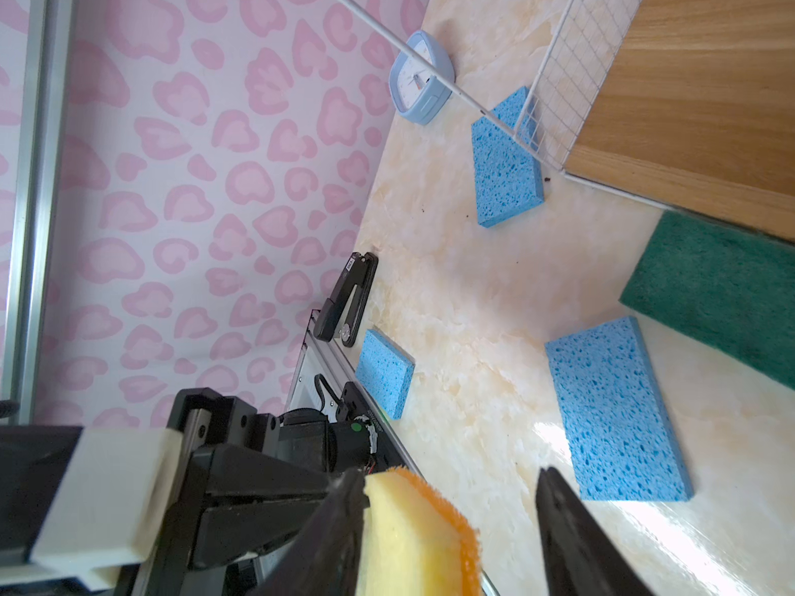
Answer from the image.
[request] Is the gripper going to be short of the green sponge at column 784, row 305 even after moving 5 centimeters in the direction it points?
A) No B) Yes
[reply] B)
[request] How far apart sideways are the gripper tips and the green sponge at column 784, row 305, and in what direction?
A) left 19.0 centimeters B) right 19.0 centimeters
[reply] B)
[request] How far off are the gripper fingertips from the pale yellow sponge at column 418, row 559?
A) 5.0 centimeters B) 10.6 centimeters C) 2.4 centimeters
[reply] C)
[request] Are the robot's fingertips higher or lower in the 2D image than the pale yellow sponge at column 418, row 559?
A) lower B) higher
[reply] B)
